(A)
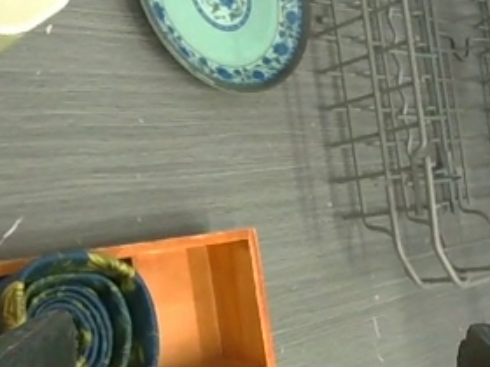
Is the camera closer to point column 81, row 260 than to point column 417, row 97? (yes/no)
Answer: Yes
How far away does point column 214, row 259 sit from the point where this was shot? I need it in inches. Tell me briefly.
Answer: About 17.9 inches.
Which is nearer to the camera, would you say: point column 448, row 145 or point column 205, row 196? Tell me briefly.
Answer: Point column 205, row 196 is closer to the camera.
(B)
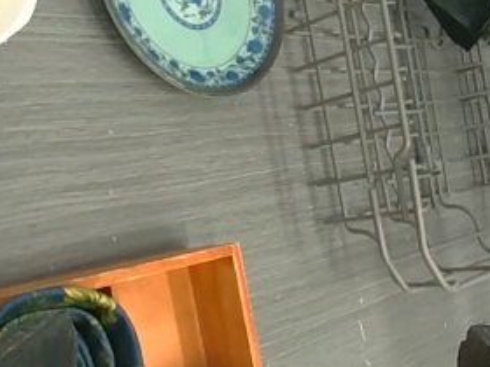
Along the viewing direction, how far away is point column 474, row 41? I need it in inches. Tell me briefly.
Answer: Somewhere near 23.0 inches.
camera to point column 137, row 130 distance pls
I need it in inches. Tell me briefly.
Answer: It's roughly 16.8 inches from the lens.
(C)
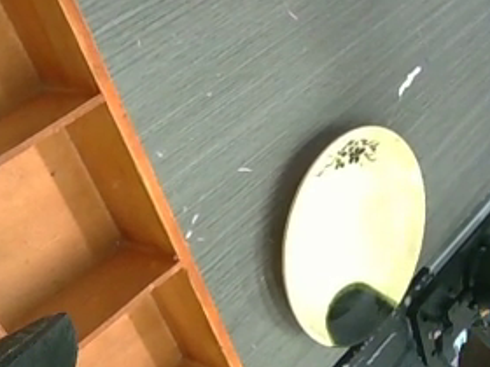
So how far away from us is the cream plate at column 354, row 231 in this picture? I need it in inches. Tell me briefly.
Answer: Estimated at 18.7 inches.
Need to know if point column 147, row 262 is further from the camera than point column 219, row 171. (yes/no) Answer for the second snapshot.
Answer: No
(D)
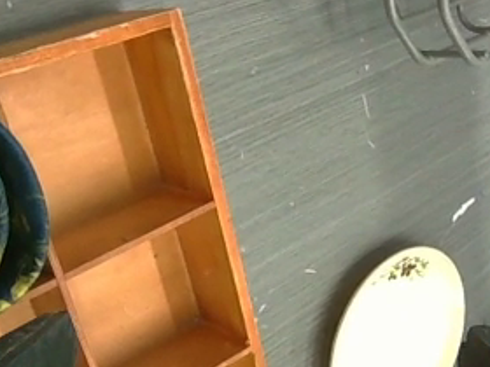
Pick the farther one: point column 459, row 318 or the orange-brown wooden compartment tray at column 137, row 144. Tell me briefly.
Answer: Point column 459, row 318.
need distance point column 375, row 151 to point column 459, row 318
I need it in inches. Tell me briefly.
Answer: About 6.8 inches, straight-line.
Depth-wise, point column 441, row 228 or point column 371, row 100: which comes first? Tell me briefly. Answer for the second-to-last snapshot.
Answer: Point column 371, row 100 is the nearer one.
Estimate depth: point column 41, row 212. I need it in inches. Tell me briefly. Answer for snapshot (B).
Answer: That's 14.9 inches.
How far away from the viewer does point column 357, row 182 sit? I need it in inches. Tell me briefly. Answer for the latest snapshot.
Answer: The depth is 18.2 inches.
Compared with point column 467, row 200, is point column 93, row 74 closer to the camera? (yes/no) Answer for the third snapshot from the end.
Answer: Yes
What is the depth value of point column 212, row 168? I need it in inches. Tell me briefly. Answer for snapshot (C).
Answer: Depth: 15.1 inches.
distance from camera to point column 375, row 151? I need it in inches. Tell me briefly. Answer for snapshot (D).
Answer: Roughly 18.4 inches from the viewpoint.
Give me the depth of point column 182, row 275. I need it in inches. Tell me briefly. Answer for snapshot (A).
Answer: That's 17.5 inches.
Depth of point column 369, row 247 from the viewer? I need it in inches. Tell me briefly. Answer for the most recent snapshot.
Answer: Looks like 18.9 inches.
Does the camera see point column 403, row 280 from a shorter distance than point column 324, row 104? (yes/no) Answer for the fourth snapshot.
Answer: No
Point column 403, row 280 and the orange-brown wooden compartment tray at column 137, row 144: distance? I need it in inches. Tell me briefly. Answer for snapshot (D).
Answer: I get 9.8 inches.
